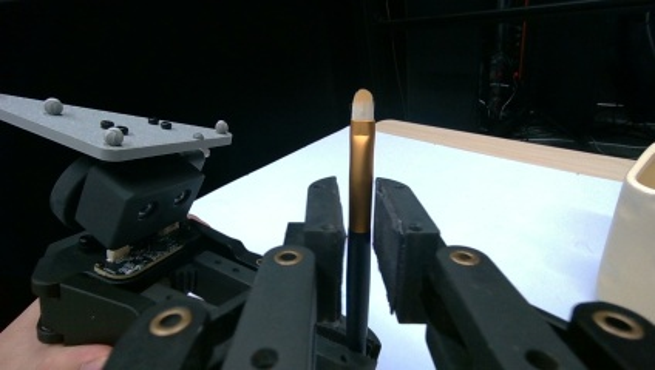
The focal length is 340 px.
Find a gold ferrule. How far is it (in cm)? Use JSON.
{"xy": [362, 128], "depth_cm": 8.4}
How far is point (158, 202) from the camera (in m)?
0.130
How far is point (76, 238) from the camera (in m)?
0.143
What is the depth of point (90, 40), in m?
0.909
